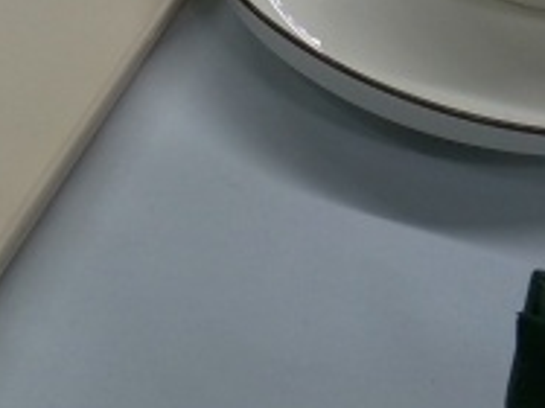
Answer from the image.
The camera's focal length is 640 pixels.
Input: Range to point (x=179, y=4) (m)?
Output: around 0.213 meters
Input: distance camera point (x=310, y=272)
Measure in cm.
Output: around 16.4 centimeters
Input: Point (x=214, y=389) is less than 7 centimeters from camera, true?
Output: no
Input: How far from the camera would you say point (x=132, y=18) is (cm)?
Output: around 21.1 centimeters
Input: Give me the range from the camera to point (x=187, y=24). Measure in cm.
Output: around 21.3 centimeters
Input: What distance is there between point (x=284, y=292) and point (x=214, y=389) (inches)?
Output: around 1.2 inches
